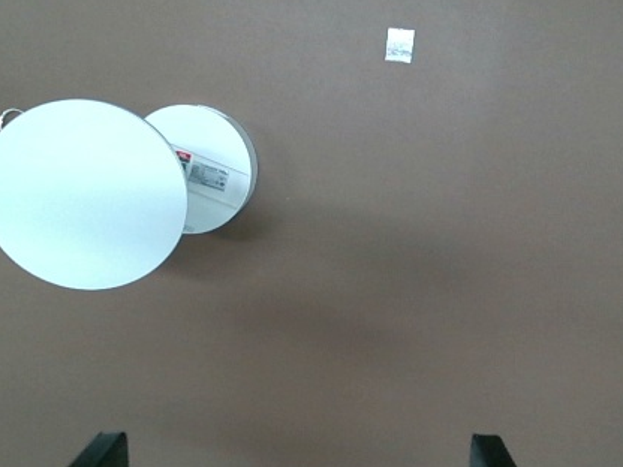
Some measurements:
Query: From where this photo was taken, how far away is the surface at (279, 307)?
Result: approx. 23.0 inches
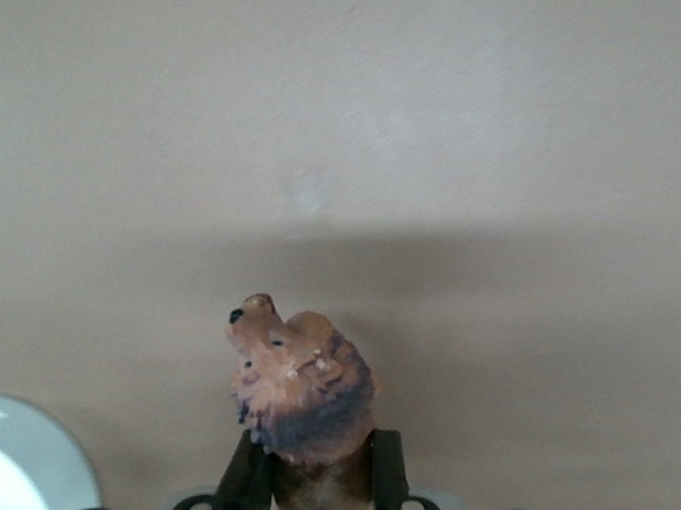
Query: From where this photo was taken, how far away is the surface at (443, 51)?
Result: approx. 9.8 inches
